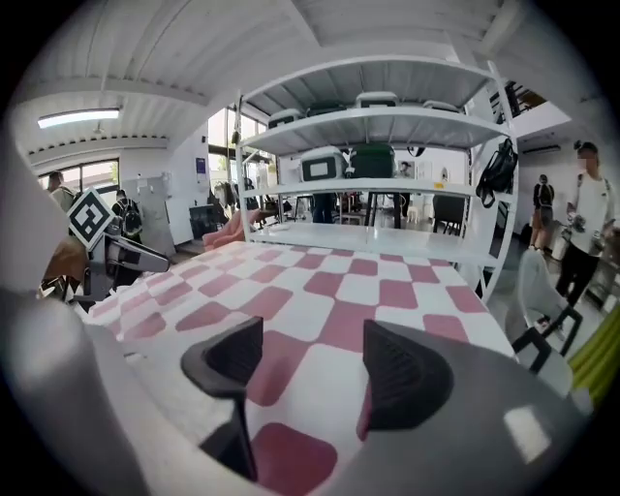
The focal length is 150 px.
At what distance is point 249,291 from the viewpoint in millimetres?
269

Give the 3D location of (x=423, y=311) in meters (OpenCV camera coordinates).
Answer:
(0.175, 0.097, 0.182)

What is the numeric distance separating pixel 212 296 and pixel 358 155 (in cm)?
101.5

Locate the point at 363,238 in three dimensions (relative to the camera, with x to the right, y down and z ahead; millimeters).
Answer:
(389, -69, 1029)

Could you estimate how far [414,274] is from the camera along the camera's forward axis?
282 millimetres

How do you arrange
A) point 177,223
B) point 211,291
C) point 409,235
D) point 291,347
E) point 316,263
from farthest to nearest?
1. point 177,223
2. point 409,235
3. point 316,263
4. point 211,291
5. point 291,347

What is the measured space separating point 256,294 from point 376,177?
91.6 cm

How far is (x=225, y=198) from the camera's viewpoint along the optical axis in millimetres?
4187

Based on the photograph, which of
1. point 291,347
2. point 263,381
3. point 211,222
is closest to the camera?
point 263,381

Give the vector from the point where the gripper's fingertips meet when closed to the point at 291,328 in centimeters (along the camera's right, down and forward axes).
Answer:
(-1.9, 5.6, 7.6)

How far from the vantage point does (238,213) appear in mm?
2092

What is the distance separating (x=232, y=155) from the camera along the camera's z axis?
4504 millimetres

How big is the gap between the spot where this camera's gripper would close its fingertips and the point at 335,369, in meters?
0.081

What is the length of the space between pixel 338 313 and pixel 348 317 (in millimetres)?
16

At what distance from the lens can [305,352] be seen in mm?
148

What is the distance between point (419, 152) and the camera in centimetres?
102.7

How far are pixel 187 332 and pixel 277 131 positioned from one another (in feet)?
3.819

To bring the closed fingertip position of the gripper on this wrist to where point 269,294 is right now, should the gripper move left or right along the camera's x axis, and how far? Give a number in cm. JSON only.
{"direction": "left", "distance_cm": 6.7}

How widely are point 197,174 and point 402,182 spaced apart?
497.1 cm

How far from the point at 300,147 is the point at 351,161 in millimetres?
707

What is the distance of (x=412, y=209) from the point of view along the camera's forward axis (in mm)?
3533

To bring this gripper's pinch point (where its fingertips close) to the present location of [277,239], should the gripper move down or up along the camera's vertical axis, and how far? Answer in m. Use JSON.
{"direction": "up", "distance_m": 0.119}

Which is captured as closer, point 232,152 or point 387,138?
point 387,138

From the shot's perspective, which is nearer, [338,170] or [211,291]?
[211,291]

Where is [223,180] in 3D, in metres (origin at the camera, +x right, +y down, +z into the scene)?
(-3.000, -2.336, 4.363)

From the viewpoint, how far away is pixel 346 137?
1.027 m
